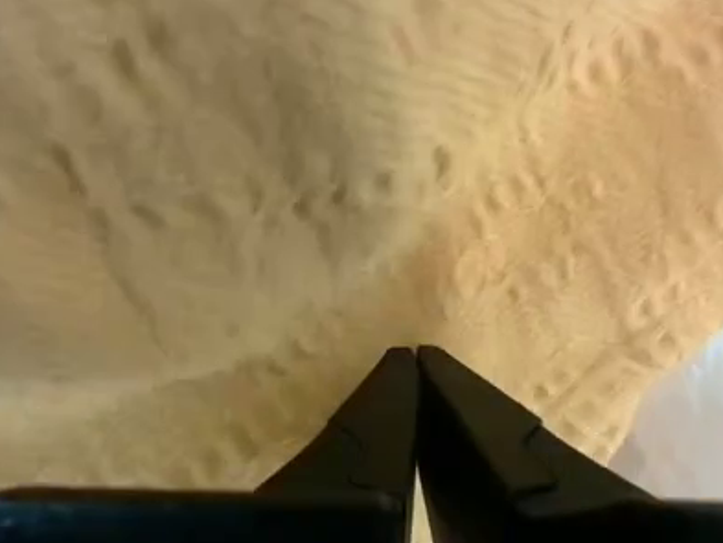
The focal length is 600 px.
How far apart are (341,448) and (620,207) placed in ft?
0.429

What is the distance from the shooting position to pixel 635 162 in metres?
0.168

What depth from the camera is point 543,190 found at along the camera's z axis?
159mm

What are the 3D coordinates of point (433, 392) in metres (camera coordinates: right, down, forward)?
(0.010, 0.018, 0.087)

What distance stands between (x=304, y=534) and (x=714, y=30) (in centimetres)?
19.0

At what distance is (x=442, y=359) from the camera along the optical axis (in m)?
0.098

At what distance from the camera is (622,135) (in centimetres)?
16.6

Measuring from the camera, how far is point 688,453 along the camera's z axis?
20.0cm

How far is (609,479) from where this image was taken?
2.40 inches

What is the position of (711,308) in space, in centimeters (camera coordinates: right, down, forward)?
(10.9, 1.2, 18.7)

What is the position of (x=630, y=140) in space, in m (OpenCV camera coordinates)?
(0.074, -0.036, 0.167)

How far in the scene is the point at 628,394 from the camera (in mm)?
182

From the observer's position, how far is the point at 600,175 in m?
0.165

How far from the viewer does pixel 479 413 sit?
7.7 centimetres
